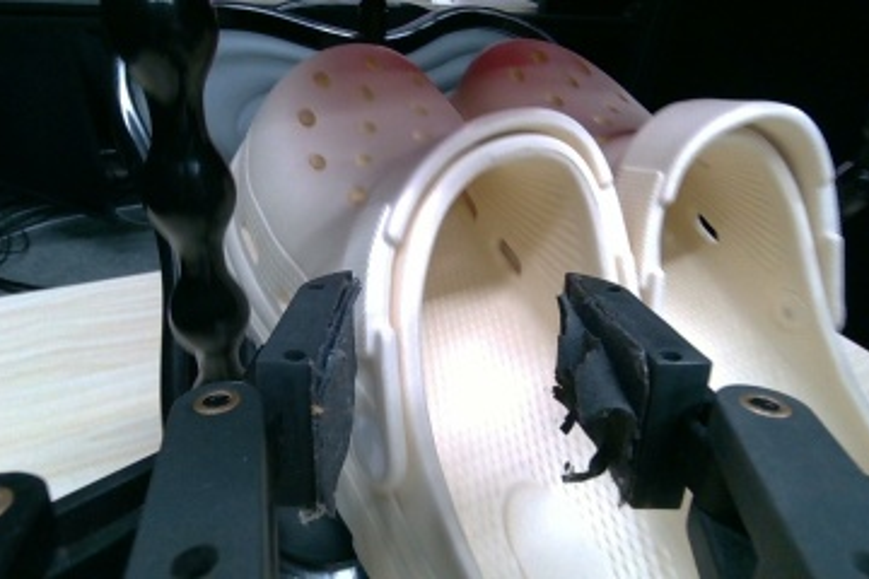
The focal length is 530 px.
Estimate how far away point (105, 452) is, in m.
0.313
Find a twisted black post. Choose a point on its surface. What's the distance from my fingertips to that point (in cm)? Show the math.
Where the fingertips would meet: pixel (460, 324), depth ≈ 11.4 cm
Twisted black post: pixel (165, 30), depth ≈ 7.7 cm
Ahead = object depth − fingertip depth = 7.7 − 11.4 = -3.7 cm
Right of the fingertips ≈ -4.7 cm
Down from the fingertips ≈ -4.6 cm
Distance = √(ahead² + right² + down²) = √((-3.7)² + (-4.7)² + (-4.6)²) = 7.5 cm
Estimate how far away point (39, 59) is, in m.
1.319
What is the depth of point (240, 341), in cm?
9.6
